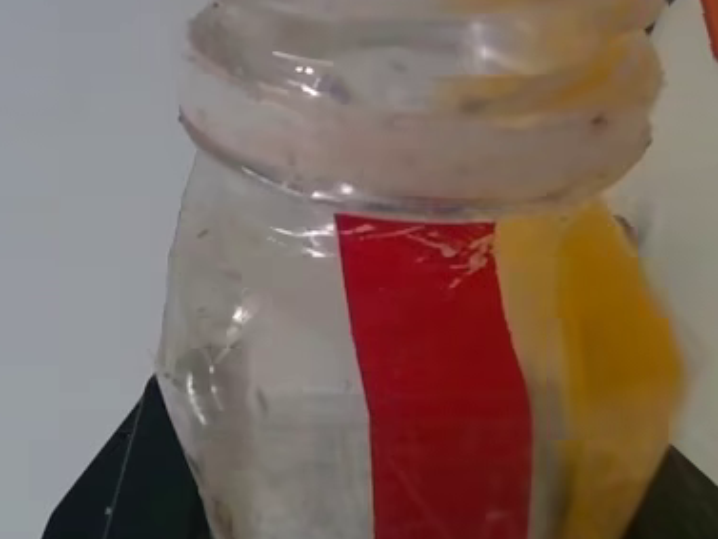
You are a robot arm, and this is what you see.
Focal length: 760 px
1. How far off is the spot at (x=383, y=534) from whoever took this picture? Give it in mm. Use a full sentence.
Seen from the camera, the spot at (x=383, y=534) lies at a depth of 62 mm.
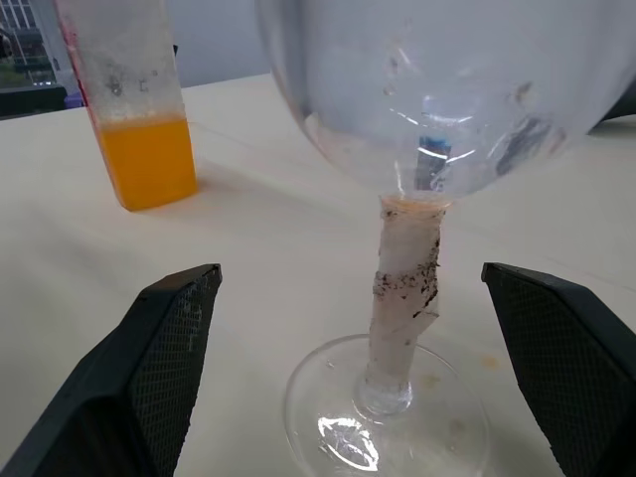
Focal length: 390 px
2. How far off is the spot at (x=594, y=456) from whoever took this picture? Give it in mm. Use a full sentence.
Seen from the camera, the spot at (x=594, y=456) lies at a depth of 63 mm.
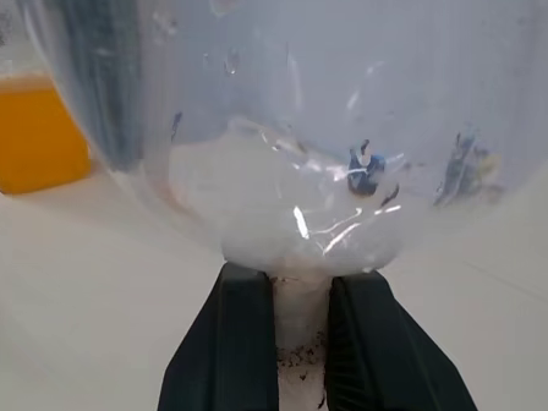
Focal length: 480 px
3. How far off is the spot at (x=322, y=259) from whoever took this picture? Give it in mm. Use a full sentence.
Seen from the camera, the spot at (x=322, y=259) lies at a depth of 75 mm.
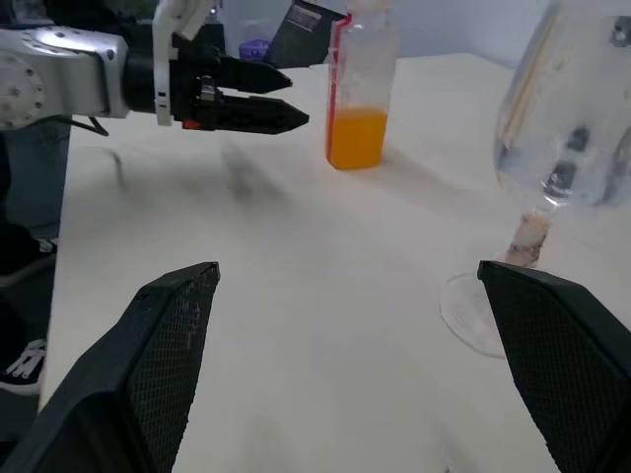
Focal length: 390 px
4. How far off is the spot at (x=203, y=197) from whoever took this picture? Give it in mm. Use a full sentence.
Seen from the camera, the spot at (x=203, y=197) lies at a depth of 345 mm.
